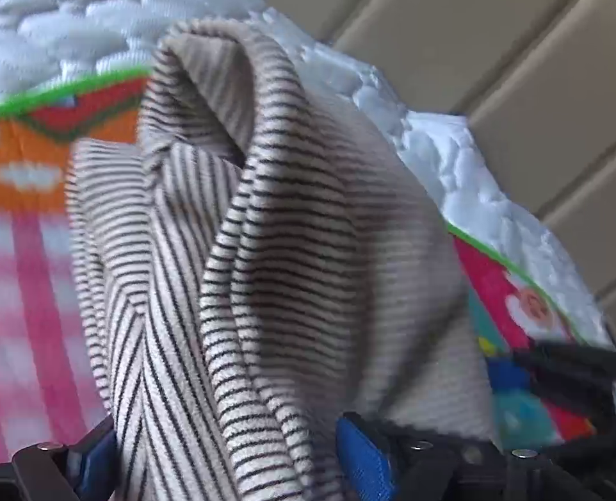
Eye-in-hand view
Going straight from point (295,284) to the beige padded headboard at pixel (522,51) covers 21 inches.
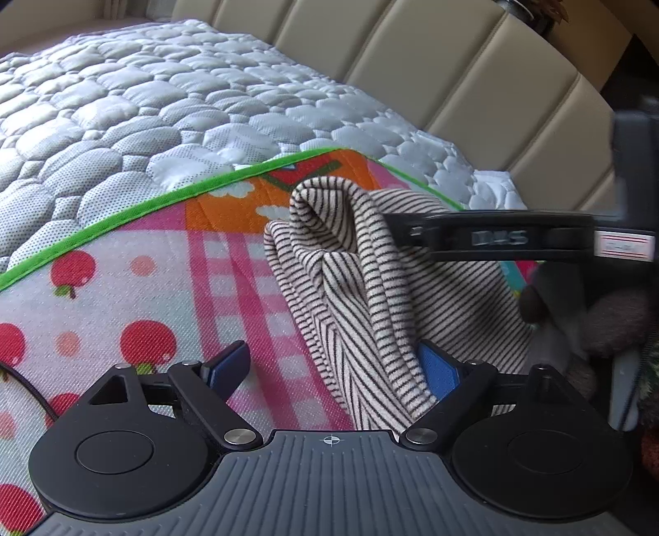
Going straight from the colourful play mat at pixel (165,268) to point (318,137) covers 10 inches.
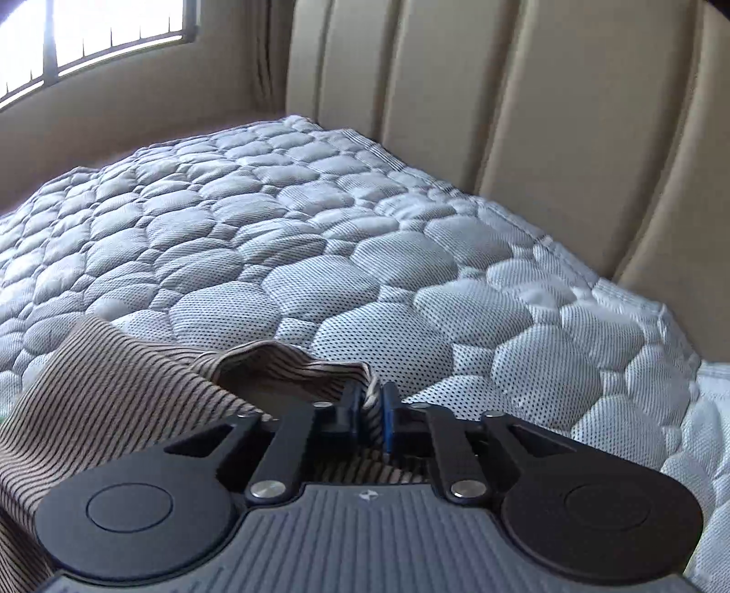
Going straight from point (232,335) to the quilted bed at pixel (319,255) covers 4 inches.
